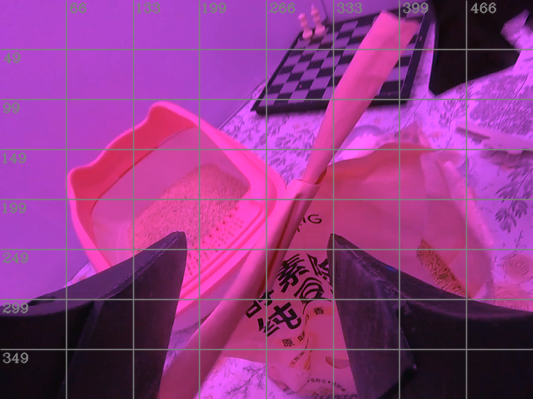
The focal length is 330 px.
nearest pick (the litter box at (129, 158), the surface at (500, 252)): The surface at (500, 252)
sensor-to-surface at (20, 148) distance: 53.6 cm
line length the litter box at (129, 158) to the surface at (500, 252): 58.0 cm
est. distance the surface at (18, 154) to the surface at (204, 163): 31.6 cm
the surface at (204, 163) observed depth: 66.6 cm
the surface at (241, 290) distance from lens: 12.4 cm
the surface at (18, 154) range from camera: 53.7 cm
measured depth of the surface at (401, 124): 51.6 cm
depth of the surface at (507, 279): 32.5 cm
